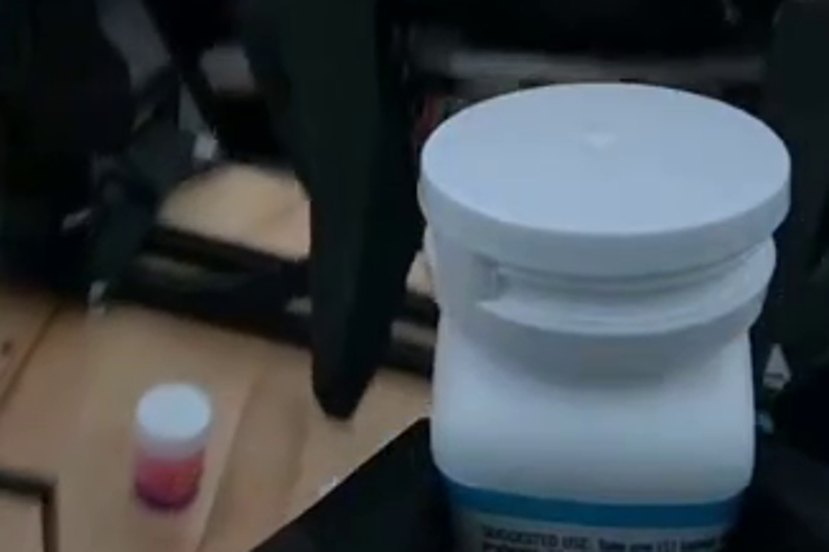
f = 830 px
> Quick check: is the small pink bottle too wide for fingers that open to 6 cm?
no
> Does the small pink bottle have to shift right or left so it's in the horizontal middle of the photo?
right
